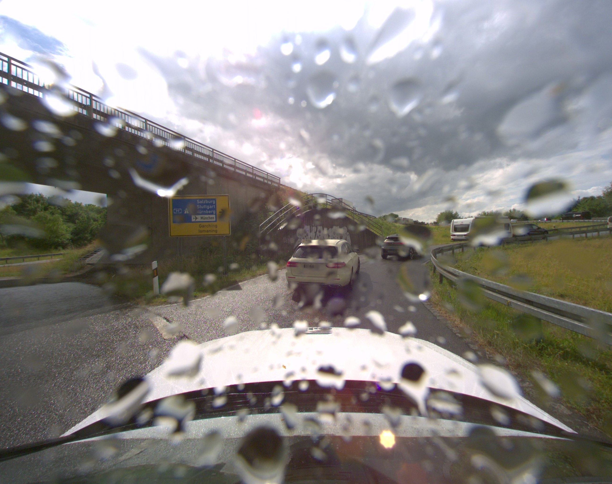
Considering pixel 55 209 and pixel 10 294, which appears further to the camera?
pixel 55 209

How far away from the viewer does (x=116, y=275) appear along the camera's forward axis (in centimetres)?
1255

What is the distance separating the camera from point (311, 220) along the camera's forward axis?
1764cm

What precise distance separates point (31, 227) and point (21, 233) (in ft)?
12.9

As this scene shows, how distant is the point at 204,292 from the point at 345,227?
1543cm

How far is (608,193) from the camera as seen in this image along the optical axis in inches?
2314

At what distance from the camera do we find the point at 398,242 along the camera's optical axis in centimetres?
1317

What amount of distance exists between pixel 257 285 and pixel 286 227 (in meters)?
8.14

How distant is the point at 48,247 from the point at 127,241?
1525 inches

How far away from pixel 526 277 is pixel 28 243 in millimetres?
67452

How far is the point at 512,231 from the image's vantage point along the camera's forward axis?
73.6 ft

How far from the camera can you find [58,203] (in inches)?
2525

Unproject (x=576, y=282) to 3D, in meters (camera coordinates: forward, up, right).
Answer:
(6.92, -1.24, 8.06)

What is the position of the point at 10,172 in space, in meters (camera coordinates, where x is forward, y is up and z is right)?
(11.94, 3.49, -15.63)

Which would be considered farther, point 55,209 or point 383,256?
point 55,209

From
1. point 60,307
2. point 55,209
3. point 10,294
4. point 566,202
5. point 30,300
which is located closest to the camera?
point 60,307

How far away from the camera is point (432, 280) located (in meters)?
7.45

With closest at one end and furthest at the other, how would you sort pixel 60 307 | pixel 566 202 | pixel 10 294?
pixel 60 307
pixel 10 294
pixel 566 202

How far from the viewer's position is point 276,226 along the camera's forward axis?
14.9m

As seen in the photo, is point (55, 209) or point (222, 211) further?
point (55, 209)

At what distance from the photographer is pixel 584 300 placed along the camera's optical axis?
5.29m

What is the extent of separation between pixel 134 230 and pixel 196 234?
39.3 feet

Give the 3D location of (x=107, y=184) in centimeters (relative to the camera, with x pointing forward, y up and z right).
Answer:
(1483, 357, -1313)
